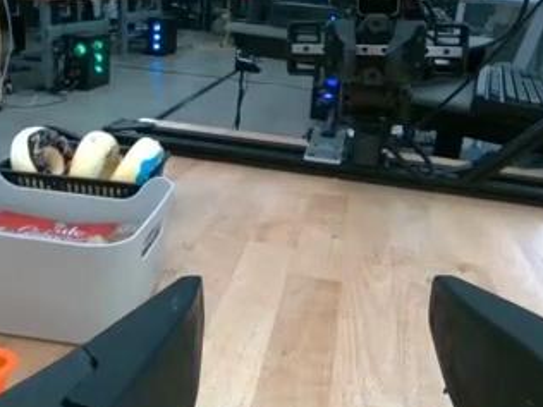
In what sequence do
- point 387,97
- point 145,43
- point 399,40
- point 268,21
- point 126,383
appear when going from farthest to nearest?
point 145,43 > point 268,21 > point 387,97 > point 399,40 > point 126,383

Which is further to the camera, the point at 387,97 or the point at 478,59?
the point at 478,59

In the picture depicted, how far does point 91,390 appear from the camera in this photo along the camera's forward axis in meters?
0.063

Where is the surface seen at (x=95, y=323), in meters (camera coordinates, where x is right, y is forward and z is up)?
(-0.117, 0.368, -0.080)

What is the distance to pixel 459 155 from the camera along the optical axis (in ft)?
3.509

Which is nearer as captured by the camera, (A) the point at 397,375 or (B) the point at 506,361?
(B) the point at 506,361

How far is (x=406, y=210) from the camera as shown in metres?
0.681

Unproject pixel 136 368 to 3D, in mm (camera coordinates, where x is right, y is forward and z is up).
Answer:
(-17, 69, -20)

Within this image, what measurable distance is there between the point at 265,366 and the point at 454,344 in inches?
11.84

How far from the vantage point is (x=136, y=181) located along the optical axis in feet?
1.763

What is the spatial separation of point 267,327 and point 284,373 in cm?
5.6

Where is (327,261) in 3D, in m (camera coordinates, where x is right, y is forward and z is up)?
(0.053, 0.534, -0.056)

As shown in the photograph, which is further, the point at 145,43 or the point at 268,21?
the point at 145,43

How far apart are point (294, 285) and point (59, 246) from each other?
0.214 metres

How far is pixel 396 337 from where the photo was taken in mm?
427

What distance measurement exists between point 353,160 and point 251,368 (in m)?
0.450

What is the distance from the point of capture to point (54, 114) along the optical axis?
397.6 centimetres

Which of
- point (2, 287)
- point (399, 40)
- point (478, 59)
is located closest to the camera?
point (2, 287)

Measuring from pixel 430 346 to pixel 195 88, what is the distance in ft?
14.044

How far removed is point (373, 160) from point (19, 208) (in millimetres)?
464

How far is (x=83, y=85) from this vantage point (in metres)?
4.637

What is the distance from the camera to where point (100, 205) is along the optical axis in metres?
0.477

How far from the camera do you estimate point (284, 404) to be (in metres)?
0.348
